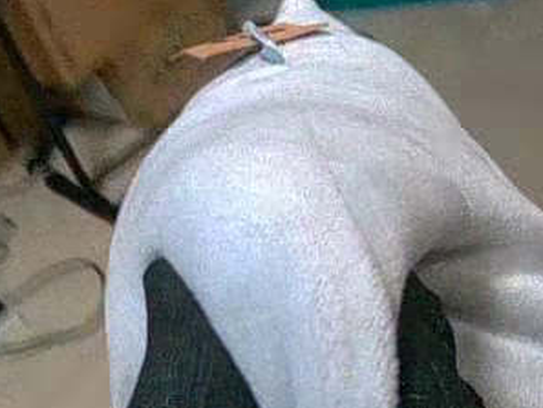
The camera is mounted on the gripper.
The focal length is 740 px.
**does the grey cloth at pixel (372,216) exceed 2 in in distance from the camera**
yes

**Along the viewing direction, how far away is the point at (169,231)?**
approx. 2.9 in

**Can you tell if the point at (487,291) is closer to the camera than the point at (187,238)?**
no

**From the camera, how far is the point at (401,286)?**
approx. 2.7 in

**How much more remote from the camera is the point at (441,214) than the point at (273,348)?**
approx. 1.5 in

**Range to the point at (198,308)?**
approx. 2.7 in

